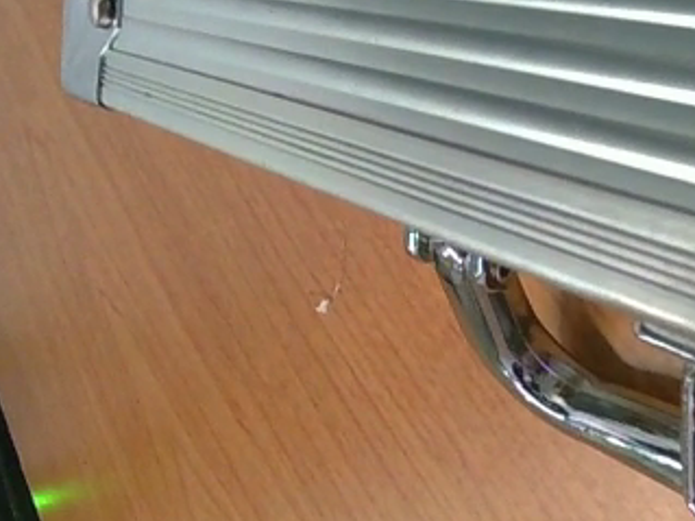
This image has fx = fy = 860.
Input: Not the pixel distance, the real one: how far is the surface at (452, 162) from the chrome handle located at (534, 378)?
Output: 2.7 in
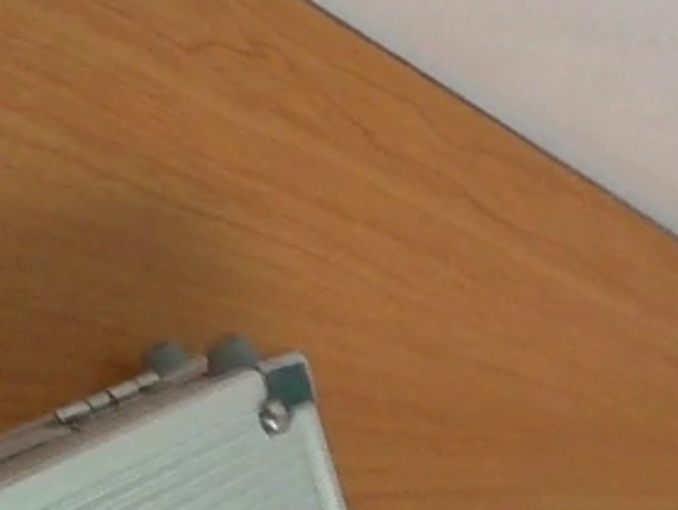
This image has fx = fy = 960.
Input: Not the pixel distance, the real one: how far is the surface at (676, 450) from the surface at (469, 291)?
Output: 7.7 in
